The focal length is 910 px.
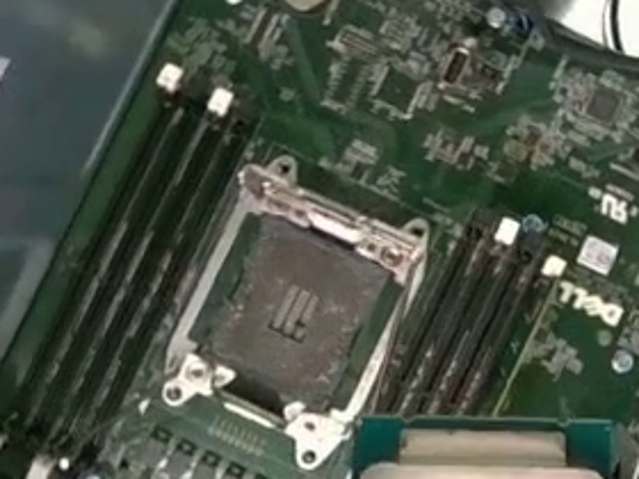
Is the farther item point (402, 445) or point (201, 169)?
point (201, 169)

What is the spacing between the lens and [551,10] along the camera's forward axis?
1.148ft

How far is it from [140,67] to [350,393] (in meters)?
0.14

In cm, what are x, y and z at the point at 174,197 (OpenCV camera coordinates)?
(-5.3, -1.6, 34.8)

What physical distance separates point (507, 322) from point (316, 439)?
0.08m

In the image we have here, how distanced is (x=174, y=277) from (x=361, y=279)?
70mm

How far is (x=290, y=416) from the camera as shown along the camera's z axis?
0.35m

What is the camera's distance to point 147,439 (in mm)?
348

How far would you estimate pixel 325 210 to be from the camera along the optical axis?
1.107ft

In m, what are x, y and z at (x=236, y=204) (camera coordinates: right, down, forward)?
(-0.030, -0.014, 0.346)

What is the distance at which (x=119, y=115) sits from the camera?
348 millimetres

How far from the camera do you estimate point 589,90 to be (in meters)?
0.34

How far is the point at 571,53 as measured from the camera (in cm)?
32.4

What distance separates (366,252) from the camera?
1.120 feet

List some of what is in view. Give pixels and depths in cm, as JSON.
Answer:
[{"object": "socket", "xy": [288, 306], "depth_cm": 34.5}, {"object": "green motherboard", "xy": [617, 183], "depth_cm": 33.6}]

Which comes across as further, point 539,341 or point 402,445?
point 539,341

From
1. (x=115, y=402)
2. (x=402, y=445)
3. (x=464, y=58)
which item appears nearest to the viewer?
(x=402, y=445)

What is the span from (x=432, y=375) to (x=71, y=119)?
0.16 metres
